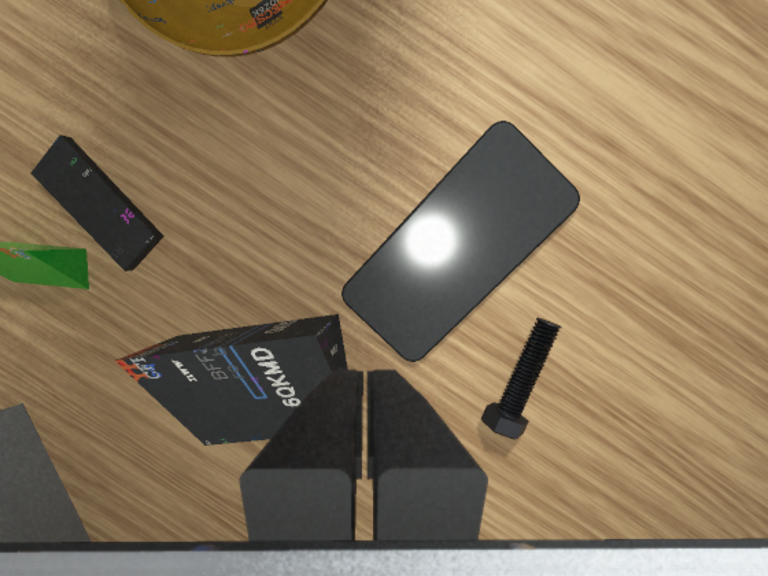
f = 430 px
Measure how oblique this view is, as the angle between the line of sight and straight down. ~8 degrees
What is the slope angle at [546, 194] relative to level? ~0 degrees
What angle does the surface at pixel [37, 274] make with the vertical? ~31 degrees
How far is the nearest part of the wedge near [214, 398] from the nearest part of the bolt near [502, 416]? ~8.4 cm
